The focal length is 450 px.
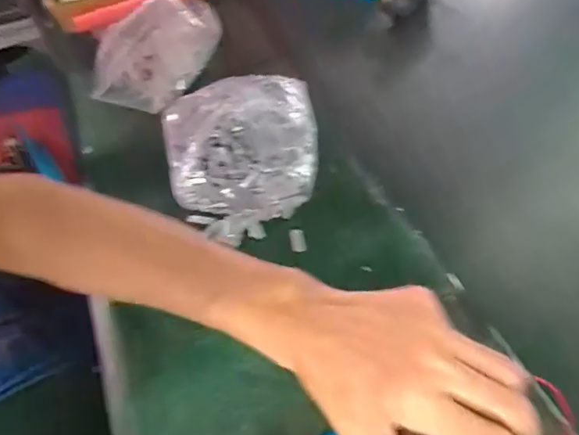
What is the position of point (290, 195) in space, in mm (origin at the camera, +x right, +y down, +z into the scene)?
(1, -23, 473)

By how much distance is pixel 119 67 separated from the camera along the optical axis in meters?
0.54

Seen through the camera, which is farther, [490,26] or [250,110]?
[490,26]

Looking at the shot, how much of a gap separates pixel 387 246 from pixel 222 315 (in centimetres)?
27.8

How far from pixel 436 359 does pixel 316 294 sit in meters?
0.08

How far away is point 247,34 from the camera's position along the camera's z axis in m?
0.86

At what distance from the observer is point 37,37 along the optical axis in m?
0.73

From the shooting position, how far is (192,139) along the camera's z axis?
0.50 m

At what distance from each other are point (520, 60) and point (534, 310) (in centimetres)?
68.4

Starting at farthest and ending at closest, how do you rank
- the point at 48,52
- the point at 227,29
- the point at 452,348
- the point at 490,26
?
the point at 490,26 > the point at 227,29 > the point at 48,52 > the point at 452,348

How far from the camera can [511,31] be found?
3.852 ft

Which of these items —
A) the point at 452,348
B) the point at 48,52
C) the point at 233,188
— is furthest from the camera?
the point at 48,52

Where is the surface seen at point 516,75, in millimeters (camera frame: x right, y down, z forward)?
(655, -408, 1291)

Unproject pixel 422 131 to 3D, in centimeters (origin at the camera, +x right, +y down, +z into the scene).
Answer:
(45.8, -29.5, 154.8)

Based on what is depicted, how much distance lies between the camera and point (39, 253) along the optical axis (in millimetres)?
294

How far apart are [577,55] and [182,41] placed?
1.13 metres

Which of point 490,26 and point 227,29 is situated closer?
point 227,29

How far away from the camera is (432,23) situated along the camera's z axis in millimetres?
1115

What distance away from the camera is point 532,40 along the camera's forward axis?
46.83 inches

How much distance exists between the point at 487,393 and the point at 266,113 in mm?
375

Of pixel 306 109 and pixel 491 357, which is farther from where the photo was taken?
pixel 306 109

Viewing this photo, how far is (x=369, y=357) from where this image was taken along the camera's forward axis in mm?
229

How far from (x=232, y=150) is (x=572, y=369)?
115.9cm
